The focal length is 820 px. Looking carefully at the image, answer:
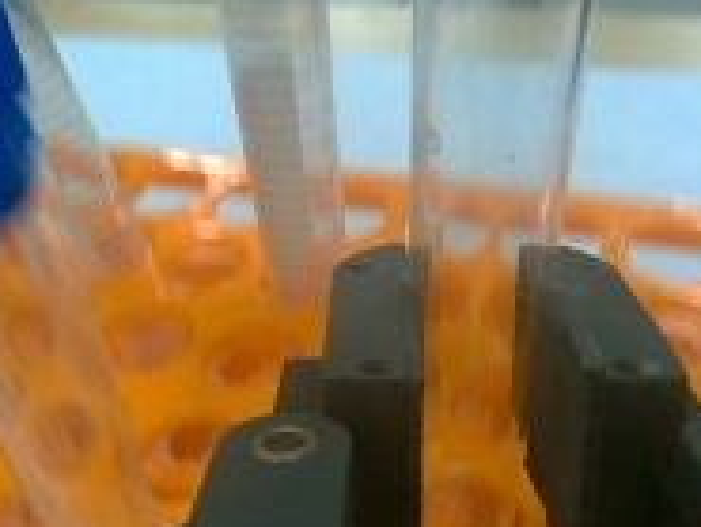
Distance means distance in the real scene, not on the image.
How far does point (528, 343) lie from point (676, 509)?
0.022 m

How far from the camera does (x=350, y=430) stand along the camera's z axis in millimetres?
77

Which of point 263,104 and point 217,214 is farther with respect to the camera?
point 217,214

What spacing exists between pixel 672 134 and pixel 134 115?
0.670ft

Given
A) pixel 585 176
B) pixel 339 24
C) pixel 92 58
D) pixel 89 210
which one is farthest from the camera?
pixel 339 24

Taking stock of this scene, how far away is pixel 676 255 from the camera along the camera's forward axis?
15.8 centimetres

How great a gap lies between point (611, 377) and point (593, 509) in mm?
14

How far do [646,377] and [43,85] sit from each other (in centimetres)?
11.2

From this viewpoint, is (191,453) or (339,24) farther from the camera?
(339,24)

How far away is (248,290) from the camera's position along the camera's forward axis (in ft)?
0.532

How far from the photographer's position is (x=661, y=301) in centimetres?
14.3

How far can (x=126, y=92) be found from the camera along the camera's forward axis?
35.5 centimetres

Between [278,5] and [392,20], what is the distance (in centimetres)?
31.8

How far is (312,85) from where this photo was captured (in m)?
0.131

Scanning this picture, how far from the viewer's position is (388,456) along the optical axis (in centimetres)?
7.8

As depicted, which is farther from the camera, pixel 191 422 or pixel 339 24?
pixel 339 24

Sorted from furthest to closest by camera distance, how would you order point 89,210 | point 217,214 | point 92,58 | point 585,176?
point 92,58 > point 585,176 > point 217,214 > point 89,210

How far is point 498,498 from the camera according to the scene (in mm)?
93

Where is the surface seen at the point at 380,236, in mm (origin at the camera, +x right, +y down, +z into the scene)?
(7, -5, 174)

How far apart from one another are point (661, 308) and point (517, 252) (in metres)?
0.076

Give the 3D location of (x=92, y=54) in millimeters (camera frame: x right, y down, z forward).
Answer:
(-116, -94, 391)

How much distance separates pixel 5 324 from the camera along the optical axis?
7.9cm

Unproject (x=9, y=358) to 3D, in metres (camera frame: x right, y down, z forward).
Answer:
(-0.033, 0.009, 0.081)
